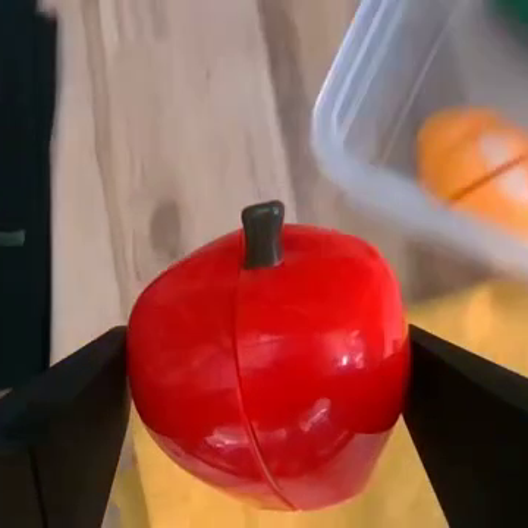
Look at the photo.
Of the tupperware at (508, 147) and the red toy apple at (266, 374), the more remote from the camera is the tupperware.
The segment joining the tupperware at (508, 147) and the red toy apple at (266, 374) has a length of 159 mm.
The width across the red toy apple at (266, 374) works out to 55 mm.
